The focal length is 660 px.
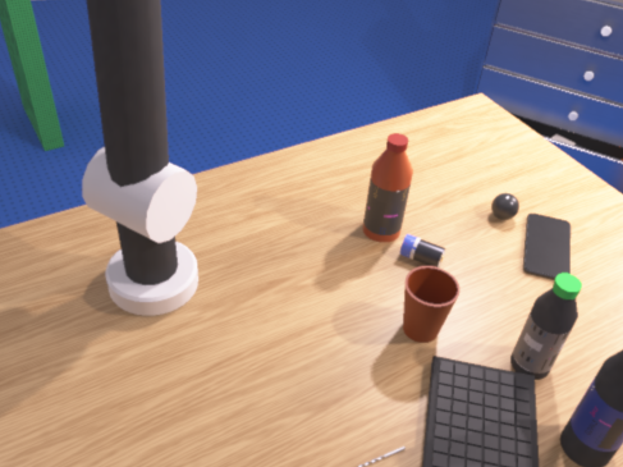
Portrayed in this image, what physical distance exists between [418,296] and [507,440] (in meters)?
0.22

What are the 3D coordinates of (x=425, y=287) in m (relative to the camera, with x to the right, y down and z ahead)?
(0.153, 0.072, 0.885)

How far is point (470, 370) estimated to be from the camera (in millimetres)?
834

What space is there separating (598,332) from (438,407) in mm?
287

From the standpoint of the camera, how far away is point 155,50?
2.253 ft

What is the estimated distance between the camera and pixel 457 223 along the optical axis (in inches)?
42.14

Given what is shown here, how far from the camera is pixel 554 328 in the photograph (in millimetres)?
780

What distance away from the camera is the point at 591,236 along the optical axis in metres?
1.07

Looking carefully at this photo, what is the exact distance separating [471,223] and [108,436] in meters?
0.64

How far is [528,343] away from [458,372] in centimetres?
9.4

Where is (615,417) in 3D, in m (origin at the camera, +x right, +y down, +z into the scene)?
(0.320, 0.194, 0.691)

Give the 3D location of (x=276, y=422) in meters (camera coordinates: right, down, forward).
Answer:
(-0.041, 0.225, 0.778)

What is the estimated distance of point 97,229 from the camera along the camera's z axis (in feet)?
3.30

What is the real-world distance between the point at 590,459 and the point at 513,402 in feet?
0.34

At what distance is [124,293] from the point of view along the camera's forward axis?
86.7cm

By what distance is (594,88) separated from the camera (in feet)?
6.92

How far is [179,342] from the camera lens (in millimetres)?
857
